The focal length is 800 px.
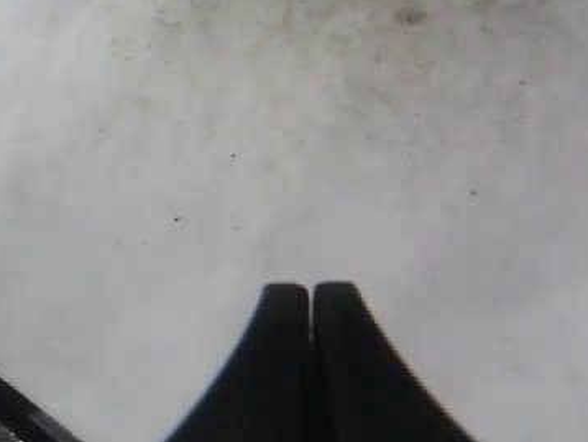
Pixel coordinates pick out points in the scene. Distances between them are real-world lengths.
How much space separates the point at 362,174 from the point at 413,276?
4.8cm

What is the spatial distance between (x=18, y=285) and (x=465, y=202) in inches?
10.99

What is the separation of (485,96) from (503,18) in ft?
0.10

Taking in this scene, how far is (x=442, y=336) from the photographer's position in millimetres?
316

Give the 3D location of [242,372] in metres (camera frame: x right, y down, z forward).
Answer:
(-0.006, 0.016, 0.092)

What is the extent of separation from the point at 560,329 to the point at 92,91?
0.28 m

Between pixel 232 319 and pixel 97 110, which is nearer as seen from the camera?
pixel 232 319

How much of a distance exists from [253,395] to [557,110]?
0.24 meters

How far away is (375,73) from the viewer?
339 millimetres

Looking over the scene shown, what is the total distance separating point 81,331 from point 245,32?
7.14 inches

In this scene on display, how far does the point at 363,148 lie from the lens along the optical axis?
34.2 cm

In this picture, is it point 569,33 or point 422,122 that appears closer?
point 569,33

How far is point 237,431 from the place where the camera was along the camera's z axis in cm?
8.1

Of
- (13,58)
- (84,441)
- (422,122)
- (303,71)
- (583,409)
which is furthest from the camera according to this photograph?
(13,58)

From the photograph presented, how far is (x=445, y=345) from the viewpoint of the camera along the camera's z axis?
1.035 feet

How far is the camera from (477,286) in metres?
0.31

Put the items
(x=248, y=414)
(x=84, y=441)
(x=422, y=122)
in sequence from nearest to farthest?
(x=248, y=414) < (x=422, y=122) < (x=84, y=441)

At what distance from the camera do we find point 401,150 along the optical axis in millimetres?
330

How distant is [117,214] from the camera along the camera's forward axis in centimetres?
42.9

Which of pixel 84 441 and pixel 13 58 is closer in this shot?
pixel 84 441

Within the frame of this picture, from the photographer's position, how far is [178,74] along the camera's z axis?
1.344 ft

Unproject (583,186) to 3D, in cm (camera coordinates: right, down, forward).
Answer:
(10.3, -1.2, 28.6)

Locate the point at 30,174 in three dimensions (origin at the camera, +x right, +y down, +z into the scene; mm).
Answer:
(-154, -27, 476)
